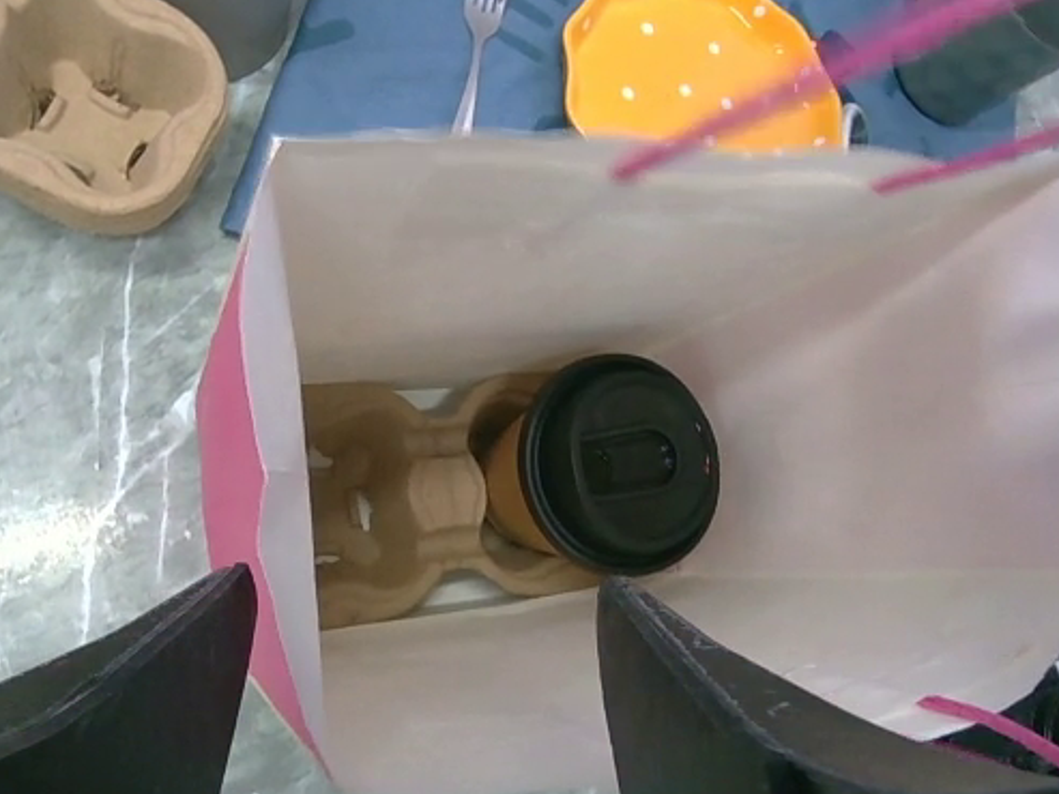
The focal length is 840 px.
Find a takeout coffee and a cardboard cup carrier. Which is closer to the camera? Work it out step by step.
Takeout coffee: at (600, 477), depth ≈ 32.5 cm
Cardboard cup carrier: at (69, 89), depth ≈ 38.4 cm
Comparison: 32.5 < 38.4
Closer: takeout coffee
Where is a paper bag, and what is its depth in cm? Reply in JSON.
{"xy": [911, 363], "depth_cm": 26.8}
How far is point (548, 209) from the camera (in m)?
0.21
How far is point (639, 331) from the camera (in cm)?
33.5
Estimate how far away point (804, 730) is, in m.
0.08
